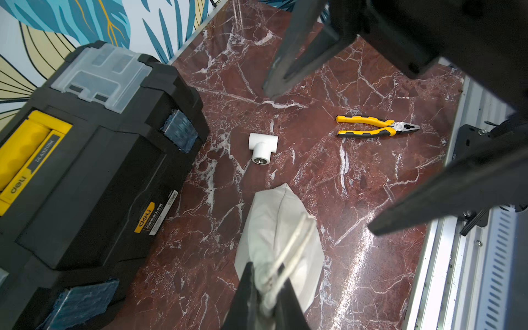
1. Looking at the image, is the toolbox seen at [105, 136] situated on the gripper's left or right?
left
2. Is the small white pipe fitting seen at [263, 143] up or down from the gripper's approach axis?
down
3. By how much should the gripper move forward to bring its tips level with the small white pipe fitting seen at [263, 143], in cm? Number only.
30.4
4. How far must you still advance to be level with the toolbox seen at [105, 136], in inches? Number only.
6.6
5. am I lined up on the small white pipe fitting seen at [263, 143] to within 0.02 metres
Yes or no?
No.
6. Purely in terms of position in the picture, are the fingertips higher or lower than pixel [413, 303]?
Higher.
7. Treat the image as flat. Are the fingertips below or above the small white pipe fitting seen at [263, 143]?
Below.
